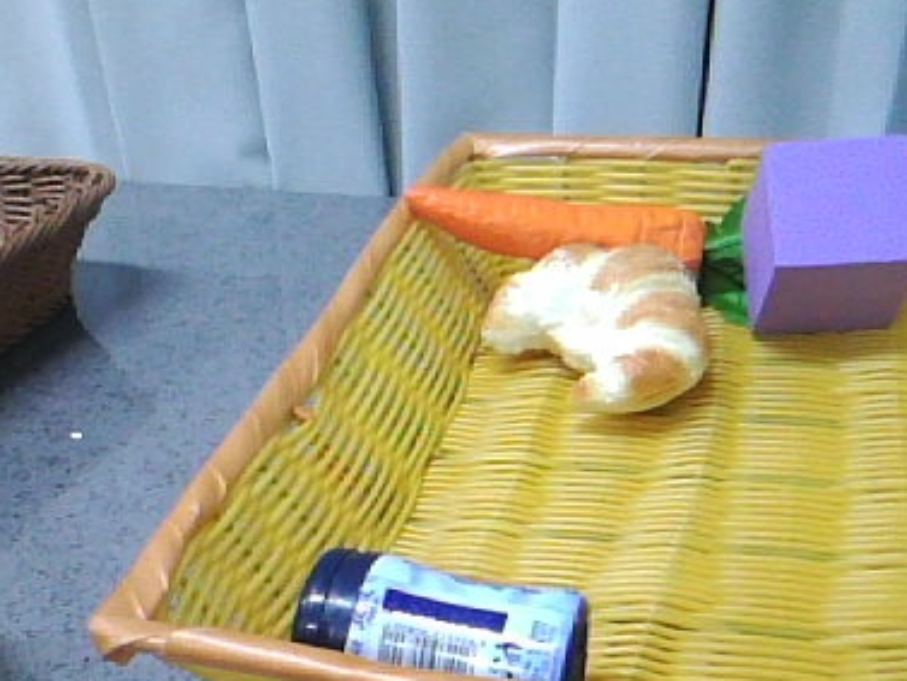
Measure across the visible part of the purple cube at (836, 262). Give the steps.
Actual size ≈ 8.1 cm
Edge pixels: (829, 139), (841, 331)
Size in the image = √((841 - 829)² + (331 - 139)²) = 192 px
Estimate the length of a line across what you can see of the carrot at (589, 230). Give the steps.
Actual size ≈ 13.1 cm
Edge pixels: (415, 216), (703, 240)
Size in the image = √((703 - 415)² + (240 - 216)²) = 289 px
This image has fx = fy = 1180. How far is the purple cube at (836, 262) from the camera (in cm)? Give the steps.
Distance from the camera = focal length · actual size / size in the image = 1180 · 8.1 / 192 = 49.8 cm
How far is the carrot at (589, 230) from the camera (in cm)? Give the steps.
Distance from the camera = focal length · actual size / size in the image = 1180 · 13.1 / 289 = 53.5 cm
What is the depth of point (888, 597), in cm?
38.6
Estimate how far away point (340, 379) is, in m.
0.455
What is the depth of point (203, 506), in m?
0.360
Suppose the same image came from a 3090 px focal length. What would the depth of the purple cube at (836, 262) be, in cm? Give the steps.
Distance from the camera = focal length · actual size / size in the image = 3090 · 8.1 / 192 = 130.4 cm
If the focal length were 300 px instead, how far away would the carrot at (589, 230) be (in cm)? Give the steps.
Distance from the camera = focal length · actual size / size in the image = 300 · 13.1 / 289 = 13.6 cm
